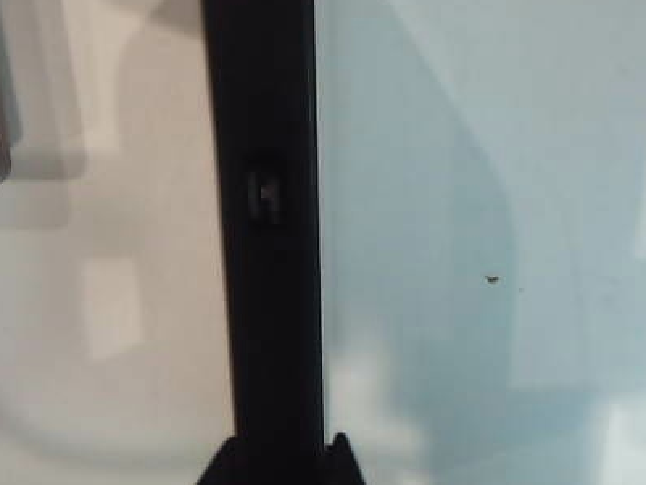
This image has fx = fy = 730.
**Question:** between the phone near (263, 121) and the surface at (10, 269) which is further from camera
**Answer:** The surface at (10, 269).

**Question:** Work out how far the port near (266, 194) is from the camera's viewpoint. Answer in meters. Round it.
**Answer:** 0.07 m.

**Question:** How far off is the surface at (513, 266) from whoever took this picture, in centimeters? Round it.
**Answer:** 18 cm.

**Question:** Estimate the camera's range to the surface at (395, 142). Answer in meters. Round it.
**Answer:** 0.17 m.

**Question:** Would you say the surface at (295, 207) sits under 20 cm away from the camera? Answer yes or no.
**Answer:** Yes.

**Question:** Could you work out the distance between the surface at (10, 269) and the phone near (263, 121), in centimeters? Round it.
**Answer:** 14 cm.

